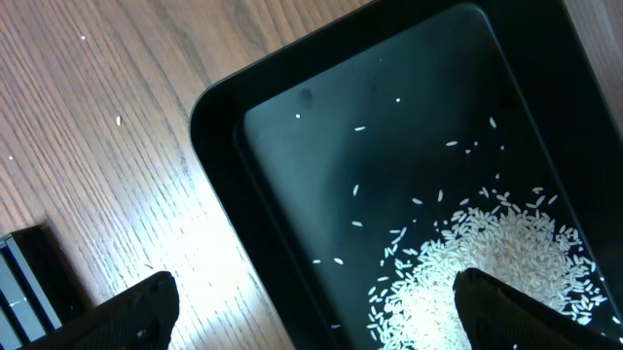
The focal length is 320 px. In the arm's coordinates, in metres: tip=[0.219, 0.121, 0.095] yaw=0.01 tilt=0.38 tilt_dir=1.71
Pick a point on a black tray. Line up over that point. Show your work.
Black tray: pixel (477, 59)
Spot straight below the gripper: (320, 217)
Offset right in the image: about 0.089 m
Offset up in the image: about 0.095 m
Image right, in the arm's axes = (cos(yaw), sin(yaw)) = (cos(0.01), sin(0.01)) = (1.000, 0.010)
Image up, in the arm's axes = (-sin(yaw), cos(yaw)) = (-0.010, 1.000)
Move = offset right * image right + offset up * image up = 0.089 * (1.000, 0.010) + 0.095 * (-0.010, 1.000) = (0.088, 0.096) m
Goal = tip + move = (0.219, 0.121) + (0.088, 0.096) = (0.307, 0.217) m
Length of the move = sqrt(0.088^2 + 0.096^2) = 0.130 m
Lined up before moving (within 0.02 m)? 0.130 >= 0.02, so no
